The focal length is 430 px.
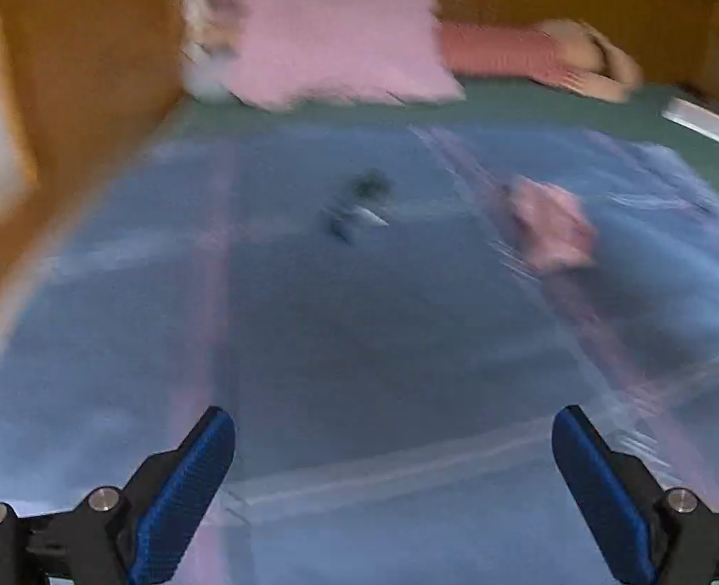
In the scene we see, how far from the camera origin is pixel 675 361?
0.319 m

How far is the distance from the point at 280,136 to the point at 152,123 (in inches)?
11.81

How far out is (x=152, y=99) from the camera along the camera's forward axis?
0.745 m

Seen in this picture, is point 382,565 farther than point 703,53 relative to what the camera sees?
No

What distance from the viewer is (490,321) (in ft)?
1.201

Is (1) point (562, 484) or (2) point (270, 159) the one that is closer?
(1) point (562, 484)

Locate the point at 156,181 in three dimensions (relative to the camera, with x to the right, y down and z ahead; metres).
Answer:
(-0.304, -0.164, 0.583)

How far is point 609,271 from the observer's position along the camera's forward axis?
16.39 inches

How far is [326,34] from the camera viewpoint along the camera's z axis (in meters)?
0.820

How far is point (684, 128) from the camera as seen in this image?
2.892ft

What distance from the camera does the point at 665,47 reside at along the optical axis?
4.058 feet

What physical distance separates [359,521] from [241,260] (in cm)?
28.6

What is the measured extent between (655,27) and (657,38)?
5.1 centimetres

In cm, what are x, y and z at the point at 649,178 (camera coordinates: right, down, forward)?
(48.8, -19.7, 59.8)

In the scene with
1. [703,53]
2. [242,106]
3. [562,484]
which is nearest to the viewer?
[562,484]

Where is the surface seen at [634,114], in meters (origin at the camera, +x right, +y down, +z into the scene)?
(0.711, -0.471, 0.898)

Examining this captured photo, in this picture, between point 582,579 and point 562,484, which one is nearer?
point 582,579

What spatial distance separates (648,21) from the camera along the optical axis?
1.175 meters

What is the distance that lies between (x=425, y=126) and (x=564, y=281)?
433 millimetres

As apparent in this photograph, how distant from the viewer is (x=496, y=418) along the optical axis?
29.4 centimetres

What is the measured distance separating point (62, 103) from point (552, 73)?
1133mm

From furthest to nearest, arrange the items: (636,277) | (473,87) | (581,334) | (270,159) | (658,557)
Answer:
(473,87) > (270,159) > (636,277) > (581,334) > (658,557)

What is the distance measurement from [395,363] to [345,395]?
1.91 inches
